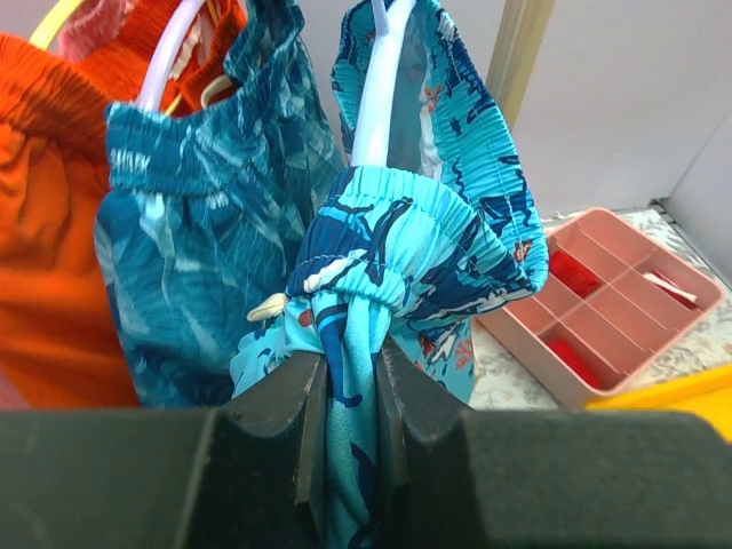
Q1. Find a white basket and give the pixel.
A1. This image doesn't seem to have a white basket in it.

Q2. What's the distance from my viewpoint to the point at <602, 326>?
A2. 65.4 centimetres

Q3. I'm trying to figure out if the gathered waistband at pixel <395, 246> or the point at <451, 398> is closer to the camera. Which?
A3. the point at <451, 398>

